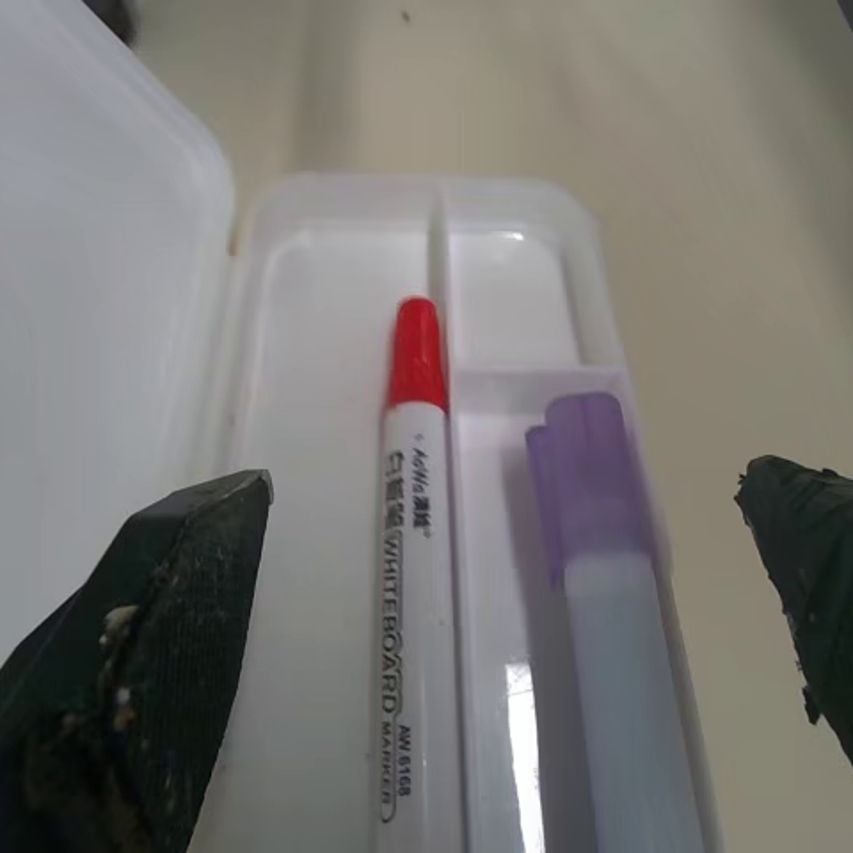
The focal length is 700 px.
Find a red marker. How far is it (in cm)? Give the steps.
Location: (413, 580)
Edge pixels: (377, 575), (452, 575)
Size in pixels = 452 - 377 = 75 px
Real size ~ 1.4 cm
Distance from the camera = focal length * real size / size in pixels = 700 * 1.4 / 75 = 13.1 cm
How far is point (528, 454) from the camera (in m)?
0.145
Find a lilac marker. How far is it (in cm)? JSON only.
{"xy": [606, 605], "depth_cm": 11.7}
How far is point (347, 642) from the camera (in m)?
0.133
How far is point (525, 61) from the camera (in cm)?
24.3
